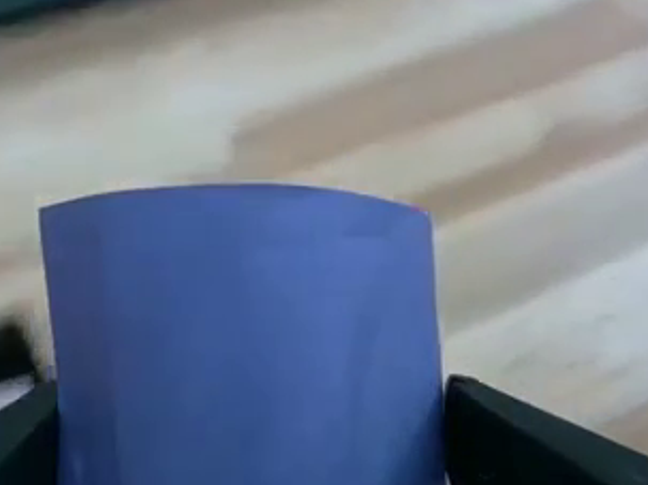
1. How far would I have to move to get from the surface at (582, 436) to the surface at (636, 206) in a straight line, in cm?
28.4 cm.
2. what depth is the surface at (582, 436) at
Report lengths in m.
0.089 m.
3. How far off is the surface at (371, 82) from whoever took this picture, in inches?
12.8 in.
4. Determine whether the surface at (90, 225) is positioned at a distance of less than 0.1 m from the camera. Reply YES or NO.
YES.
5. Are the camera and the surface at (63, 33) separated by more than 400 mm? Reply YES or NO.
NO.
